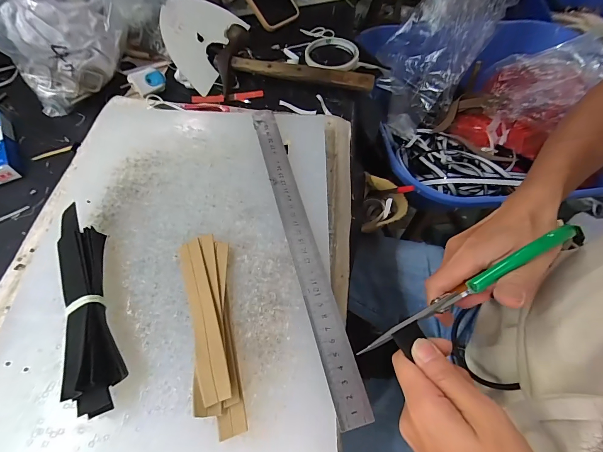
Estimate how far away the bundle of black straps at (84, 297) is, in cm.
23.9
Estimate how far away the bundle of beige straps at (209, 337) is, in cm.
24.1
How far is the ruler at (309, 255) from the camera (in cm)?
29.2
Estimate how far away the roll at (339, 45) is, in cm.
50.6
